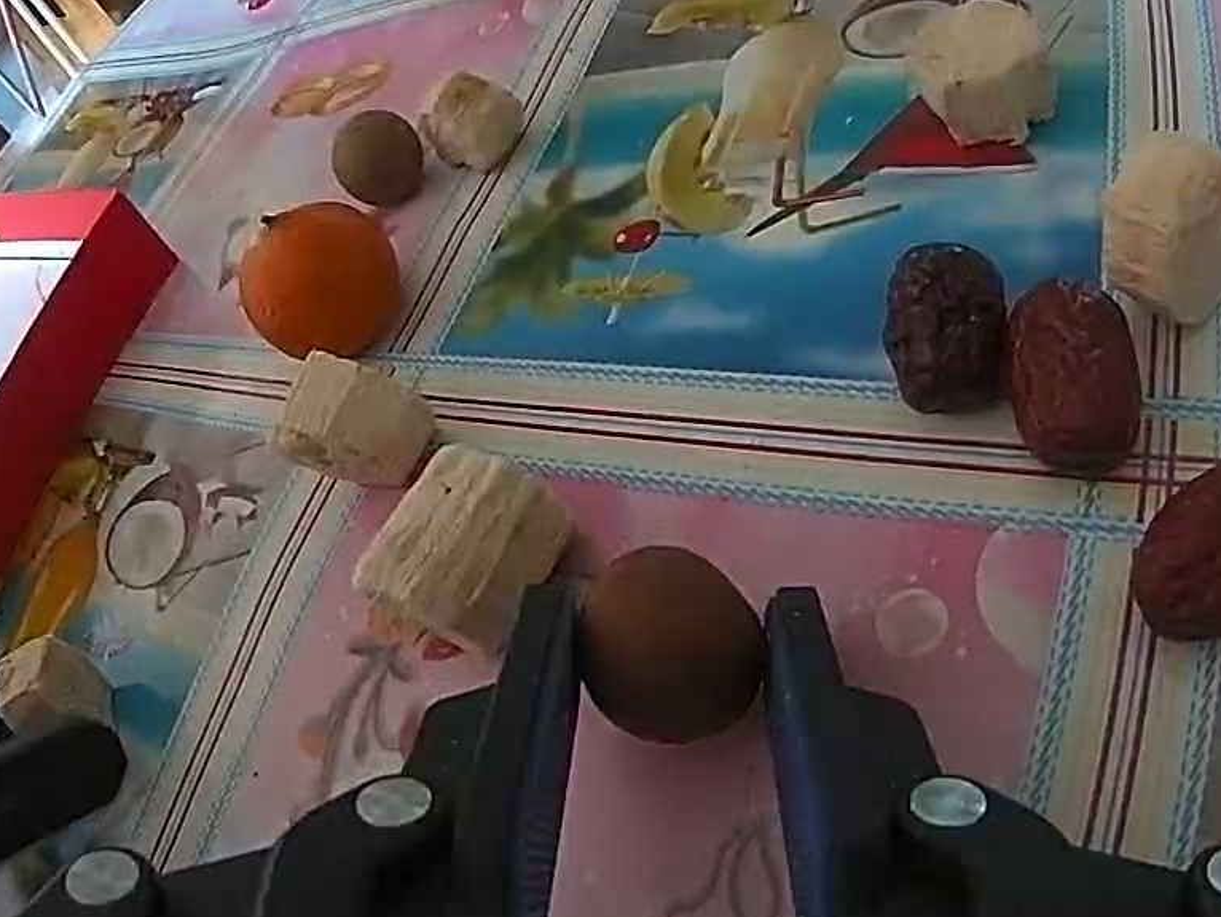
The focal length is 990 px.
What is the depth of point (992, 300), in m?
0.135
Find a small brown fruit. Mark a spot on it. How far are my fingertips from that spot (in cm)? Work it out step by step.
Where the fingertips would meet: at (678, 632), depth ≈ 12.9 cm
Small brown fruit: at (676, 641), depth ≈ 11.2 cm
Forward = object depth - fingertip depth = 11.2 - 12.9 = -1.7 cm
Right of the fingertips ≈ 0.0 cm
Down from the fingertips ≈ -0.4 cm
Total distance = √(forward² + right² + down²) = √((-1.7)² + 0.0² + (-0.4)²) = 1.7 cm
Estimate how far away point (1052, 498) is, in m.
0.127
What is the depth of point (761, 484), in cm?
14.7
